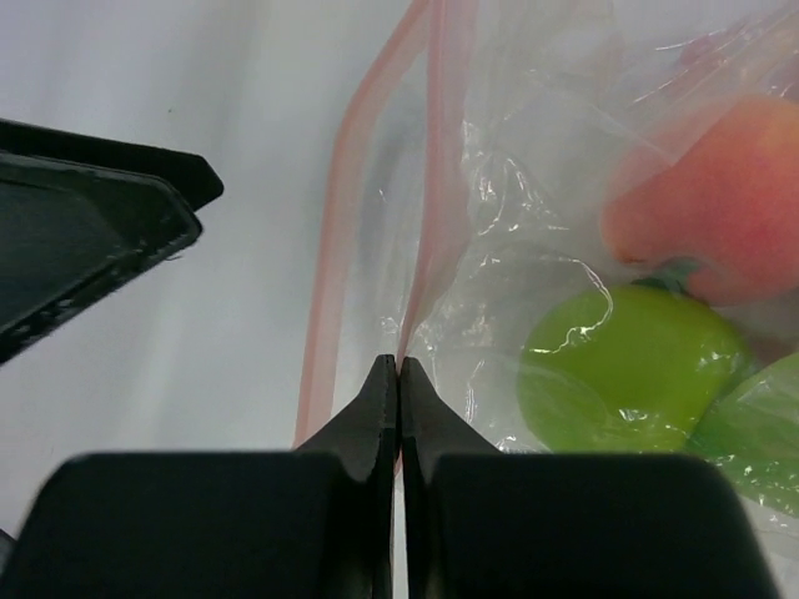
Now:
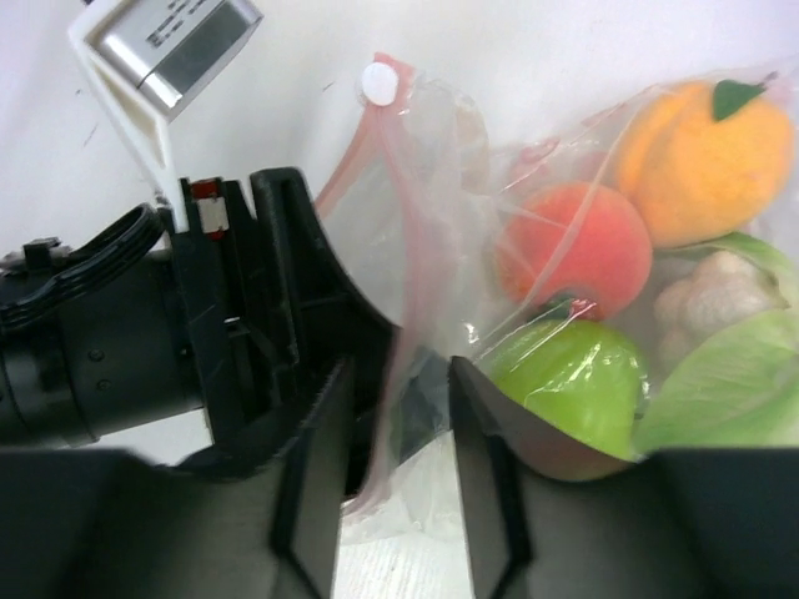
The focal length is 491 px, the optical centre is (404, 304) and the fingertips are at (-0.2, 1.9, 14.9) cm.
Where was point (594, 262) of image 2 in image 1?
[726, 227]
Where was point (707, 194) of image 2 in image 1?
out of view
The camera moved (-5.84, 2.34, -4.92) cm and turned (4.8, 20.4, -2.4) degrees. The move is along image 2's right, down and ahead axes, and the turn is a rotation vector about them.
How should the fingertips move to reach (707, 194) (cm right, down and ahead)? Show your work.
Match in image 1: out of view, so can't triangulate
Depth: about 23.6 cm
Right of the camera: about 14.8 cm
Down from the camera: about -5.4 cm
Offset = (right, down, depth) - fingertips = (14.8, -5.4, 23.6) - (-0.2, 1.9, 14.9) = (15.0, -7.3, 8.7) cm
Between the fingers? no
